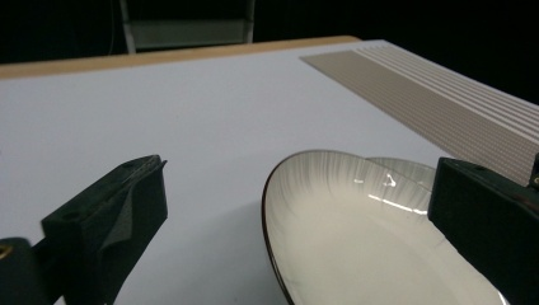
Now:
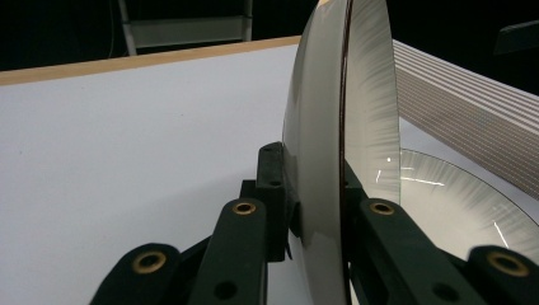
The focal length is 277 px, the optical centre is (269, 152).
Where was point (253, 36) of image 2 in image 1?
[254, 38]
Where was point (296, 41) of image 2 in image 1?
[299, 45]
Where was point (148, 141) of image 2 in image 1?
[141, 142]
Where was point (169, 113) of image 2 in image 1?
[165, 114]
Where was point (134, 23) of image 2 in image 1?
[134, 23]
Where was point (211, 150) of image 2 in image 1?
[206, 153]
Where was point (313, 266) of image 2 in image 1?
moved
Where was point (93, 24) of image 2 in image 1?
[93, 23]
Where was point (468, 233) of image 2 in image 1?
hidden
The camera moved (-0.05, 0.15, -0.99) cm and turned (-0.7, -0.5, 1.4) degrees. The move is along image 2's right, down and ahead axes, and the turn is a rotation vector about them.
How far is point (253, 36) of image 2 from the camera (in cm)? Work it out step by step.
In image 1: (254, 38)
Lens distortion: small
Corrected for the turn = (254, 38) rotated by (0.7, 0.5, -1.4) degrees = (254, 34)
Shift in y = 34 - 36 = -2 px, too small to triangulate
Estimated depth ≈ 193.7 cm
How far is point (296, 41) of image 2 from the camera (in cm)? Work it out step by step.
In image 1: (299, 45)
Lens distortion: small
Corrected for the turn = (299, 45) rotated by (0.7, 0.5, -1.4) degrees = (299, 40)
Shift in x = 299 - 296 = 3 px, too small to triangulate
Estimated depth ≈ 64.4 cm
